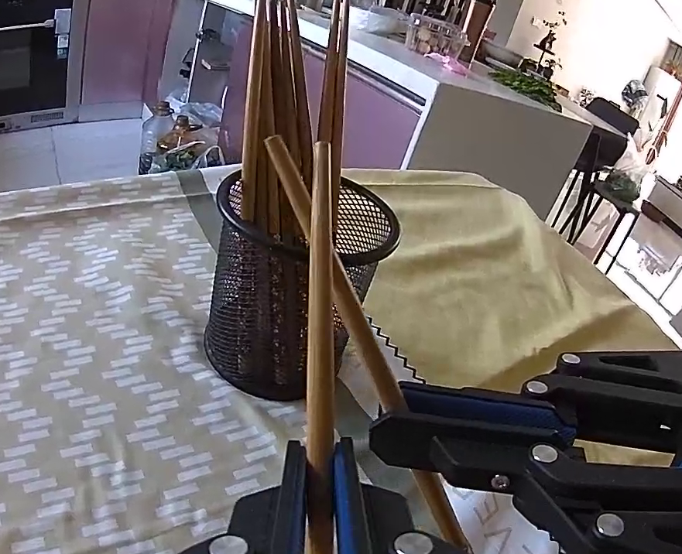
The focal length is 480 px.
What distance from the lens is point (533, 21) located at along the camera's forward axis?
3.943m

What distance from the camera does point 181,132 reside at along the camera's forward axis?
1.556 m

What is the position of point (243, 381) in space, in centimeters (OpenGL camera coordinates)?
(-5.2, -5.5, -24.4)

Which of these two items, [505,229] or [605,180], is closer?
[505,229]

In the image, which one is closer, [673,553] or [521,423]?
[673,553]

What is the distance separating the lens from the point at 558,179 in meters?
1.138

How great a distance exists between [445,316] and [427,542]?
0.284 meters

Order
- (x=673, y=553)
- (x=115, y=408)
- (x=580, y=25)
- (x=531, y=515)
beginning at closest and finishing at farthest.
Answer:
1. (x=673, y=553)
2. (x=531, y=515)
3. (x=115, y=408)
4. (x=580, y=25)

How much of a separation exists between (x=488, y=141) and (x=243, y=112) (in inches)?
30.65

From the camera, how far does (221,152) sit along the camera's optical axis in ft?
4.600

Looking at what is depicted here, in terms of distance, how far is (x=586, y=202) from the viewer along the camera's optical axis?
249.4 centimetres

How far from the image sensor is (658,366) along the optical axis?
14.8 centimetres

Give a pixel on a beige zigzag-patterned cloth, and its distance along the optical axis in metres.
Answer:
(4, 327), 0.225 metres

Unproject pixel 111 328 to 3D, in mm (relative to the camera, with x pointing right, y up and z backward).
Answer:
(-133, -27, -252)

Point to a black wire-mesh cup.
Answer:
[297, 296]

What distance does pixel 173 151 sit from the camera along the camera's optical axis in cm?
142.8

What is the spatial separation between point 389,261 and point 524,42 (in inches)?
185.41

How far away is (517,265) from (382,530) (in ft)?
1.344

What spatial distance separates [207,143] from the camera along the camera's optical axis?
4.964 feet
